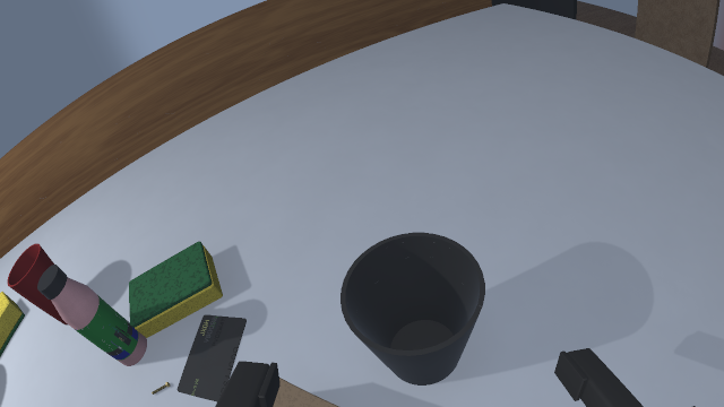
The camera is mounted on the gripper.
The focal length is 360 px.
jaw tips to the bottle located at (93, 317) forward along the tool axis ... 11.7 cm.
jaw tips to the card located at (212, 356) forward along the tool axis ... 15.0 cm.
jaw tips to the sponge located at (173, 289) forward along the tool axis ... 19.1 cm.
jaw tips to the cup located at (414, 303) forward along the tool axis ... 13.9 cm.
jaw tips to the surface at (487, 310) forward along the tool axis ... 14.6 cm.
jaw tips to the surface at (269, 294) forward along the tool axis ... 20.3 cm.
